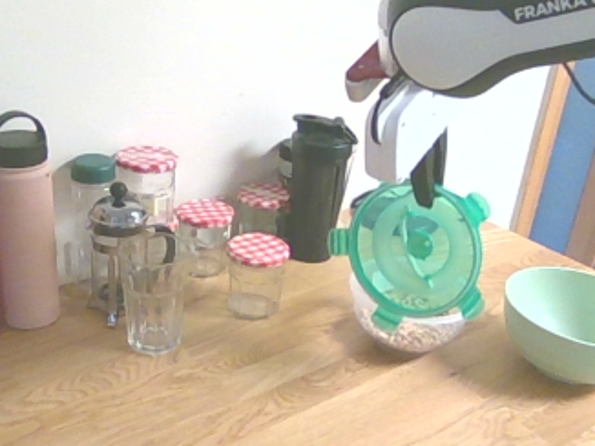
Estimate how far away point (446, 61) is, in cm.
49.2
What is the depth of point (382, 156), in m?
0.653
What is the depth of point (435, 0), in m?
0.478
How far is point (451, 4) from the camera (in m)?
0.471
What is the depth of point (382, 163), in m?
0.658
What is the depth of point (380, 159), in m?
0.657
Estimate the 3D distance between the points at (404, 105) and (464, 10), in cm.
16.7
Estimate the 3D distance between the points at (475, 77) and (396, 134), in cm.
14.3
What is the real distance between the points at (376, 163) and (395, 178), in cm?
2.2
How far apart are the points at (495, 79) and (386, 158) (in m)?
0.171
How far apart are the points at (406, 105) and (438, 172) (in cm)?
14.9
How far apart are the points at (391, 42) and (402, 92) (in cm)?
12.9
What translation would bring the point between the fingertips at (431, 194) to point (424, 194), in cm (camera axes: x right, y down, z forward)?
-1.0, 0.0, -0.7
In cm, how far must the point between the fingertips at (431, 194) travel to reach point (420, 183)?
2.8
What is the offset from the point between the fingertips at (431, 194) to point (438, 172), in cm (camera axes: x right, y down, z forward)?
-0.1, -2.1, -3.4
